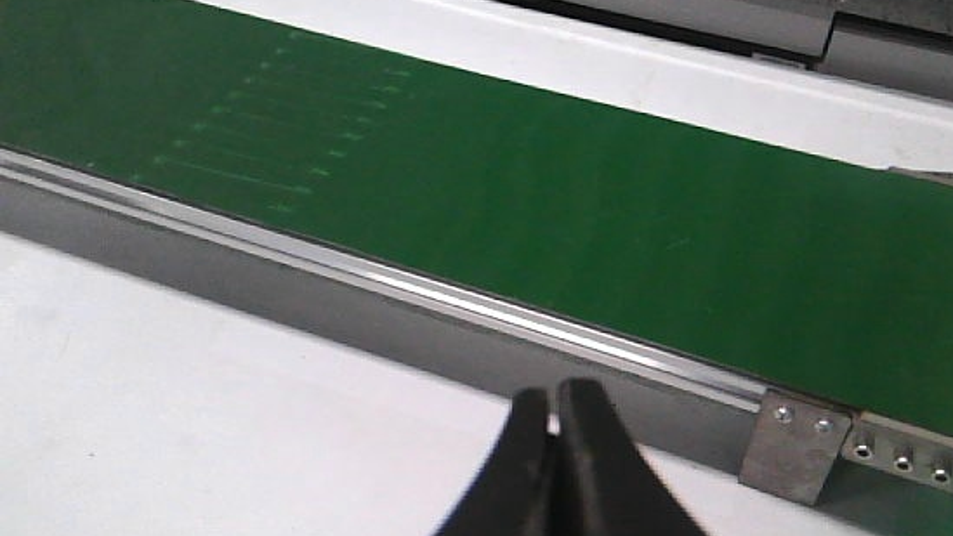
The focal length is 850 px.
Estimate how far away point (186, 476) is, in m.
0.37
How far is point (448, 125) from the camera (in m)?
0.44
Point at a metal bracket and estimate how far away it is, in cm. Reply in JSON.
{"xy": [799, 451], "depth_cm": 34.7}
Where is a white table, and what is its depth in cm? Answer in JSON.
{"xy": [210, 413], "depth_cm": 39.3}
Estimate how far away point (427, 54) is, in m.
0.60
